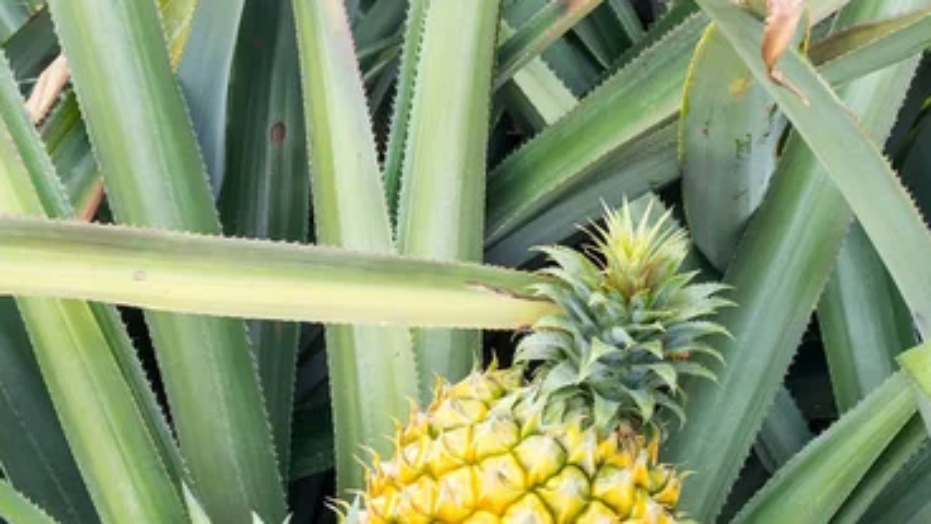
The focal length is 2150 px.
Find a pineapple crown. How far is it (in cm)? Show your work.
Position in the image: (621, 322)
Endpoints: (585, 416), (664, 208)
Size in pixels = √((664 − 585)² + (416 − 208)²) = 222 px
Real size ≈ 9.3 cm
Distance from the camera = focal length × real size / size in pixels = 2150 × 9.3 / 222 = 90.1 cm
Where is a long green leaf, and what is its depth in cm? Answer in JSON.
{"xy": [347, 201], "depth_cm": 102.9}
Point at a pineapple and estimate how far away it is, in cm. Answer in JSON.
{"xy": [542, 517], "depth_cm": 89.5}
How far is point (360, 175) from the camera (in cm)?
103.3
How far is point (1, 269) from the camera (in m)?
0.852
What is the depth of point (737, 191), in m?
1.024
